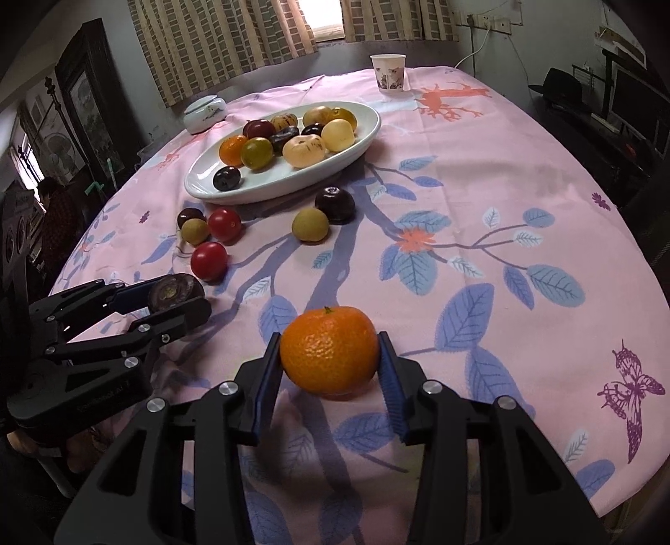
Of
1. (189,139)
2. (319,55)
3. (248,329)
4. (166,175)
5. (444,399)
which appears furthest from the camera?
(319,55)

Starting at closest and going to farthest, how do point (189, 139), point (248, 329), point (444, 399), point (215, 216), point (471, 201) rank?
point (444, 399), point (248, 329), point (471, 201), point (215, 216), point (189, 139)

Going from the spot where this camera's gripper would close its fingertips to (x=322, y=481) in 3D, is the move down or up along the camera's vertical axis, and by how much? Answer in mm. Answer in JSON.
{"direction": "down", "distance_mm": 50}

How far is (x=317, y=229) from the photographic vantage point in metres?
0.188

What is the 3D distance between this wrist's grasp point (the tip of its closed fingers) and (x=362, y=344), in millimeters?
31

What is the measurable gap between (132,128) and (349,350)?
2.012m

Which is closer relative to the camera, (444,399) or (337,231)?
(444,399)

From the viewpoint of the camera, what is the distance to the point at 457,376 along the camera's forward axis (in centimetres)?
10.9

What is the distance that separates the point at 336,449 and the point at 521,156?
1.000ft

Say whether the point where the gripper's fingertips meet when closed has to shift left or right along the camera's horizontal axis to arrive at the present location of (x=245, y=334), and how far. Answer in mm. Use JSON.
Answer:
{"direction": "left", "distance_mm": 57}

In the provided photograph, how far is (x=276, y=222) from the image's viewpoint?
0.738ft

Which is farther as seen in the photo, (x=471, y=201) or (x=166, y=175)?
(x=166, y=175)

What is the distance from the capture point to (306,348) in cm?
10.0

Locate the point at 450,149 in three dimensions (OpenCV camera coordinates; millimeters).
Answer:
(128, -135, 234)

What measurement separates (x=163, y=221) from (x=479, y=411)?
0.375m

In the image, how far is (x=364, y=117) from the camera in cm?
28.7

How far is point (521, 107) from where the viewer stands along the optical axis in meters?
0.806

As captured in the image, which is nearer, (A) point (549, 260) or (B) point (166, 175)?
(A) point (549, 260)

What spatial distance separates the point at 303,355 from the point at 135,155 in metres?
1.969

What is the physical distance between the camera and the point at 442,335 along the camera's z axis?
12.5 cm

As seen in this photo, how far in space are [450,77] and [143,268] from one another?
69.6 centimetres

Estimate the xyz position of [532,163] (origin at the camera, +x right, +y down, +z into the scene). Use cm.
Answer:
(21.1, -11.6, 19.0)

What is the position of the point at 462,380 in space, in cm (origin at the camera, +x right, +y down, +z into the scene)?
(6.4, 5.2, 10.7)

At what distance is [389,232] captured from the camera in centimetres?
18.6

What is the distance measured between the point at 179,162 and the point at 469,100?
1.869ft

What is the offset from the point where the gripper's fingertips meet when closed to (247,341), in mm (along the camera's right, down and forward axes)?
(-55, 6, 26)

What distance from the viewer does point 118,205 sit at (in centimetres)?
40.8
